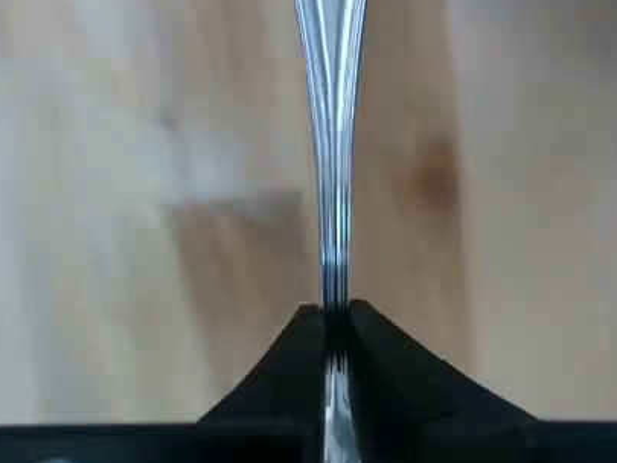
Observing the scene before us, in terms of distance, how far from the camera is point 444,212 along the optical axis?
138 mm

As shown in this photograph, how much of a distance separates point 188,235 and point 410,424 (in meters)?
0.094

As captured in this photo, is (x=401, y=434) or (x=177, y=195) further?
(x=177, y=195)

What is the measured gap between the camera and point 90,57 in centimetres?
13.5

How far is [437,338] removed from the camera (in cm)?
14.2

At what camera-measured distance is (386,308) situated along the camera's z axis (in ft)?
0.464

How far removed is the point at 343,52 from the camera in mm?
97

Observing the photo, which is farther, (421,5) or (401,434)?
(421,5)

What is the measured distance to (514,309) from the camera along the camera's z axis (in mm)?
141

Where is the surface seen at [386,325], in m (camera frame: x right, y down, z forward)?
(0.015, 0.018, 0.094)

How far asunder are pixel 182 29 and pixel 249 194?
0.048 meters

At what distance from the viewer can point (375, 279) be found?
0.461ft

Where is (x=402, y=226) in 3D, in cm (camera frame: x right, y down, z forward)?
(2.6, -0.1, 13.9)

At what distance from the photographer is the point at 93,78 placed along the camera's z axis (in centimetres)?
13.5

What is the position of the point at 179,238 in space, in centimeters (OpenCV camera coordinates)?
(-3.7, 0.2, 14.0)

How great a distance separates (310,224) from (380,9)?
60 mm

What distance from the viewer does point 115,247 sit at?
0.140 metres

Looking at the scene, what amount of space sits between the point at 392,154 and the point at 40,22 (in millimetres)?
104

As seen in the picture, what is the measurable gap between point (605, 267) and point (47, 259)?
0.159m

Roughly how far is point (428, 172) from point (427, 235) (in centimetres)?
1.7
